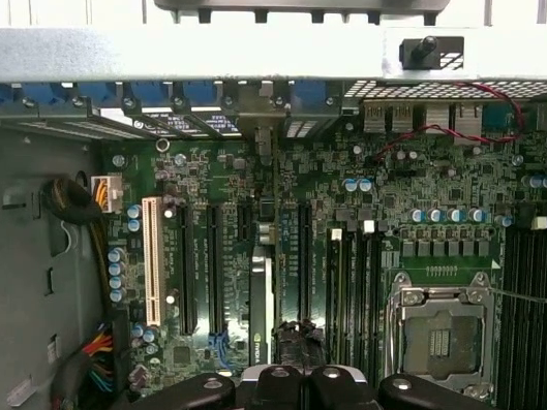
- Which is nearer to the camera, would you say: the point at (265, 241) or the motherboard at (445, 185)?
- Closer: the point at (265, 241)
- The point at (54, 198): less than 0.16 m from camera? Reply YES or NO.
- NO
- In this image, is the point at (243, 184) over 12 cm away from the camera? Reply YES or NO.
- YES
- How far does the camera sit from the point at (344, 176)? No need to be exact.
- Its depth is about 28 cm.
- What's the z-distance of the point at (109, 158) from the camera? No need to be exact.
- 28 cm, roughly.
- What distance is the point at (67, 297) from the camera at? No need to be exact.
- 24 cm from the camera.
